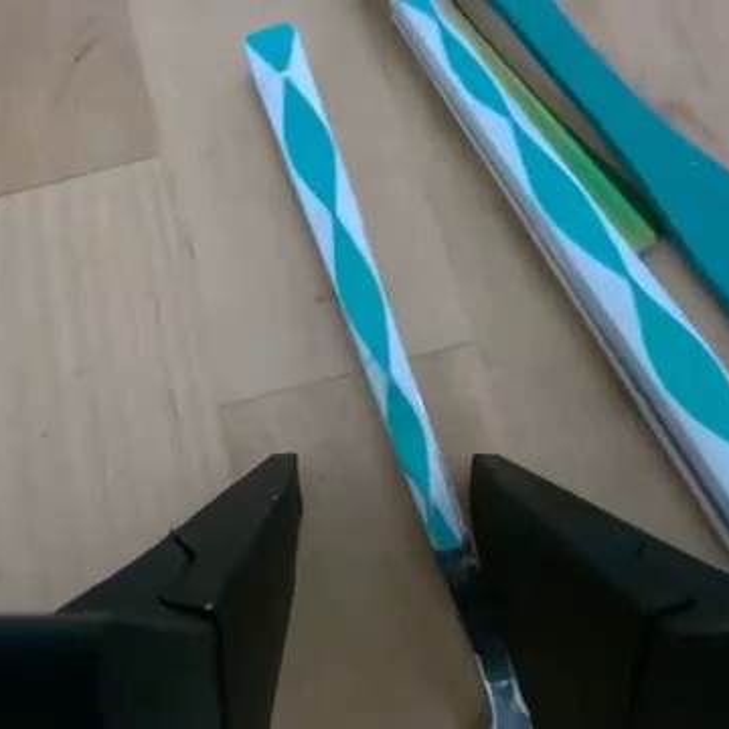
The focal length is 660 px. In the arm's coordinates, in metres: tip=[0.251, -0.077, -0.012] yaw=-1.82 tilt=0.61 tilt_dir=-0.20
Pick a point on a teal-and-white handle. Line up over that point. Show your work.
Teal-and-white handle: pixel (432, 487)
Going straight down, the gripper lands at: (381, 479)
Error right in the image ≈ 0.007 m
Error up in the image ≈ -0.002 m
Image right, in the arm's axes = (cos(yaw), sin(yaw)) = (cos(-1.82), sin(-1.82)) = (-0.247, -0.969)
Image up, in the arm's axes = (-sin(yaw), cos(yaw)) = (0.969, -0.247)
Move = error right · image right + error up · image up = 0.007 · (-0.247, -0.969) + (-0.002) · (0.969, -0.247) = (-0.004, -0.006) m
Goal = tip + move = (0.251, -0.077) + (-0.004, -0.006) = (0.247, -0.083) m
Length of the move = √((-0.004)² + (-0.006)²) = 0.007 m
Lined up already (within 0.02 m)? 0.007 < 0.02, so yes
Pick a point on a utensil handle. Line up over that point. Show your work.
Utensil handle: pixel (345, 284)
Going straight down, the gripper lands at: (381, 479)
Error right in the image ≈ -0.006 m
Error up in the image ≈ 0.028 m
Image right, in the arm's axes = (cos(yaw), sin(yaw)) = (cos(-1.82), sin(-1.82)) = (-0.247, -0.969)
Image up, in the arm's axes = (-sin(yaw), cos(yaw)) = (0.969, -0.247)
Move = error right · image right + error up · image up = -0.006 · (-0.247, -0.969) + 0.028 · (0.969, -0.247) = (0.029, -0.001) m
Goal = tip + move = (0.251, -0.077) + (0.029, -0.001) = (0.280, -0.078) m
Length of the move = √(0.029² + (-0.001)²) = 0.029 m
Lined up already (within 0.02 m)? 0.029 ≥ 0.02, so no
